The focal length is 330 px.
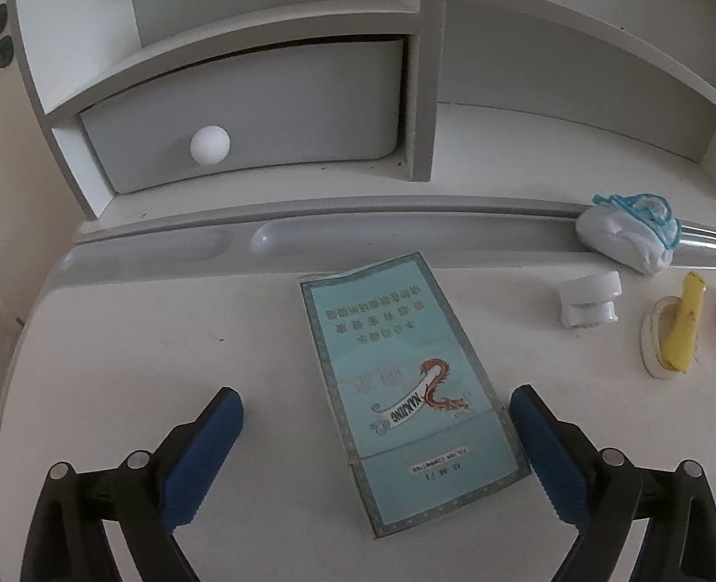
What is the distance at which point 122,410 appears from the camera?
0.392 feet

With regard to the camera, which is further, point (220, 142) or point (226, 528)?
point (220, 142)

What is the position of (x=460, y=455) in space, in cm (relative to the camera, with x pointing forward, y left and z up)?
(9.7, -3.4, -5.5)

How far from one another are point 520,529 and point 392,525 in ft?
0.152

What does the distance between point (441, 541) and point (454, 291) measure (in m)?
0.105

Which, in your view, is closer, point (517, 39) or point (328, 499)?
point (328, 499)

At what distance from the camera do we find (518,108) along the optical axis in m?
0.281

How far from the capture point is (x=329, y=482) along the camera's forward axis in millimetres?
102

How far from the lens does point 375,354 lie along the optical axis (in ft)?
0.403

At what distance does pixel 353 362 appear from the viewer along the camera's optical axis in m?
0.122

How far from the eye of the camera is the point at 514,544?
3.13 inches

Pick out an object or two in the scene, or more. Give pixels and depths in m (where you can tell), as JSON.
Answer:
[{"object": "flat teal paper packet", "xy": [409, 385], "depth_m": 0.114}, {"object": "white wad", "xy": [590, 301], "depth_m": 0.117}, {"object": "grooved pen tray", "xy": [426, 229], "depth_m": 0.172}, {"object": "white desk", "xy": [211, 336], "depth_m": 0.141}, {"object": "round knob", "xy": [210, 144], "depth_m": 0.192}, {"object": "white ring", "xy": [650, 343]}]

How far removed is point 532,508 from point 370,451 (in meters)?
0.064

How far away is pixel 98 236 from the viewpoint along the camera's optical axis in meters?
0.200

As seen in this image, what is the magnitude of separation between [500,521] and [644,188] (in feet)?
0.975

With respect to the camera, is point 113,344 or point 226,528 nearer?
point 226,528

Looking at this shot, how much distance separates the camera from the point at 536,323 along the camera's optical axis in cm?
13.2

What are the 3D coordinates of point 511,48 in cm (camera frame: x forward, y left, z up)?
(23.1, -14.5, 23.8)
